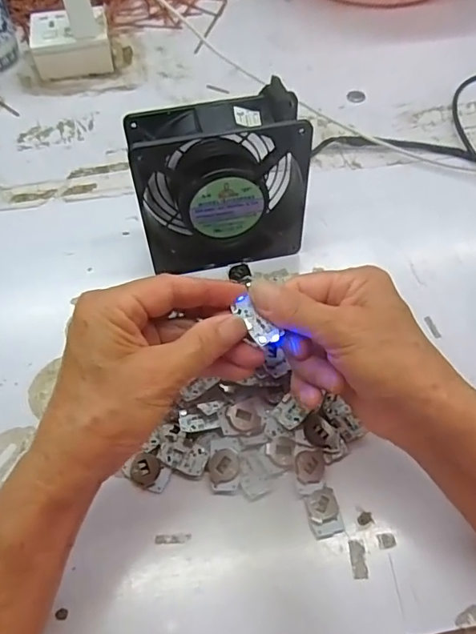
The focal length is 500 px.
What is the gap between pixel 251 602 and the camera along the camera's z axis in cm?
26.2

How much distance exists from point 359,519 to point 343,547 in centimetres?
1.8

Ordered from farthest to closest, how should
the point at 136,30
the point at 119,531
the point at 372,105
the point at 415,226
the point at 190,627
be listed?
the point at 136,30 → the point at 372,105 → the point at 415,226 → the point at 119,531 → the point at 190,627

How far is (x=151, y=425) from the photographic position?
0.231 metres

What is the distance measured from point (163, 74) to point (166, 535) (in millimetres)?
521

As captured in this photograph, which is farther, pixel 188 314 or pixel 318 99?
pixel 318 99

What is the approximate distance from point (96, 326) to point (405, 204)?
318 millimetres

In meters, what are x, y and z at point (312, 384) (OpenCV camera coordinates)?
(0.040, 0.036, 0.265)

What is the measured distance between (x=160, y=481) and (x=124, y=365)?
4.02 inches

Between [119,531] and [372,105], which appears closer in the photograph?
[119,531]

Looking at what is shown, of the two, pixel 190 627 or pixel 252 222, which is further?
pixel 252 222

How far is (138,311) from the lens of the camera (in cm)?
23.8

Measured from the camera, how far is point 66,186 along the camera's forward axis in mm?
472

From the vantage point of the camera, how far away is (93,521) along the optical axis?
0.285 metres

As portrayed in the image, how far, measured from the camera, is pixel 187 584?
26.6cm

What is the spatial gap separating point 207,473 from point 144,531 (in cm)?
4.7

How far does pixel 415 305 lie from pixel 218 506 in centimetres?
20.7

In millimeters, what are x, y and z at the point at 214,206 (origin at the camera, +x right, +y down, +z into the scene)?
(-17, -78, 351)

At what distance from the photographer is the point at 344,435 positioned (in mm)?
309

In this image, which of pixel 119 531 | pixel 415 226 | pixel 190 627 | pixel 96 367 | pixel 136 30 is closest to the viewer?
pixel 96 367

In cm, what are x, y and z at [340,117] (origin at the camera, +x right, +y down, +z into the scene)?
(10.9, -21.3, 53.0)

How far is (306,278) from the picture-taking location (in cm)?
27.2

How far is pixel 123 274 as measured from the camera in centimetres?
40.1
